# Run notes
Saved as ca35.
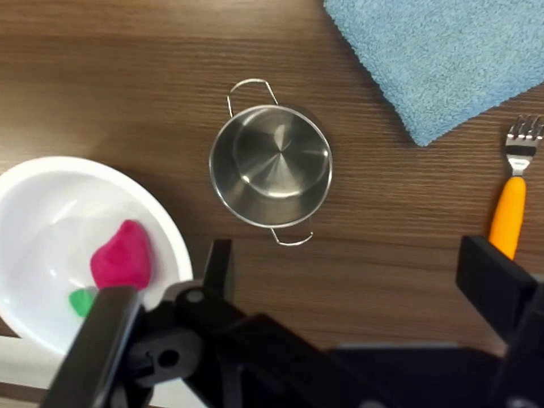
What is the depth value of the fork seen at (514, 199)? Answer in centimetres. 34.2cm
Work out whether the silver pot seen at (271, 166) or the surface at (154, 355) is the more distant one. The silver pot seen at (271, 166)
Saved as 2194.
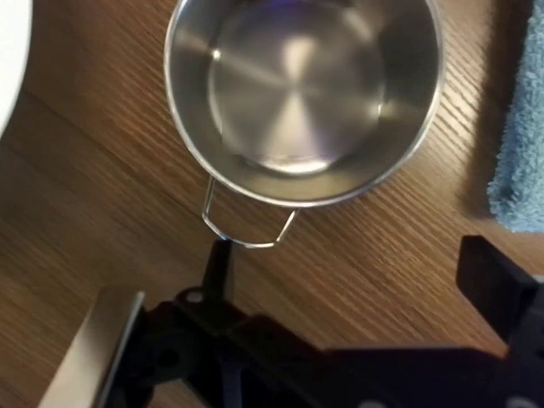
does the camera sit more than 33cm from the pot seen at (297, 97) No
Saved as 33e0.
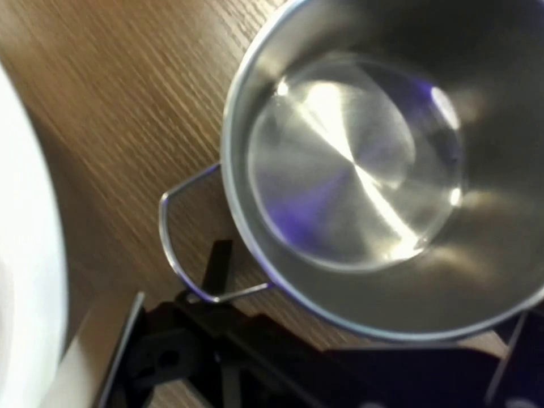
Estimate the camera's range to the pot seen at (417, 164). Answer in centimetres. 15.9cm
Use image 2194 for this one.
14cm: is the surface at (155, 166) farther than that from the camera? Yes
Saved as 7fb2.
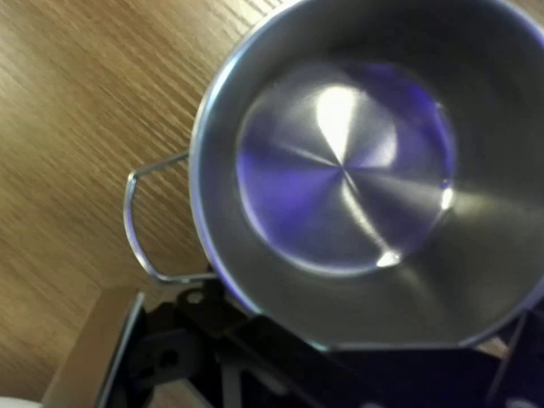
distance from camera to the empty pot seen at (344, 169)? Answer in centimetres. 16.0cm
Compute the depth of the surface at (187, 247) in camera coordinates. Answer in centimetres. 17.5cm
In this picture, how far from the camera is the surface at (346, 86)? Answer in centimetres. 15.7cm
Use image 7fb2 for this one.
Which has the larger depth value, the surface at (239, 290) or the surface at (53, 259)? The surface at (53, 259)
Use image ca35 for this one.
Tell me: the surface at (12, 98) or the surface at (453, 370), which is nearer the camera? The surface at (453, 370)
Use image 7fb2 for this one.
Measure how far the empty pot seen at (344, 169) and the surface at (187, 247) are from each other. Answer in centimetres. 7.2cm
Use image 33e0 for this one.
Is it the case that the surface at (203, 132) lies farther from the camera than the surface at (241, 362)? Yes
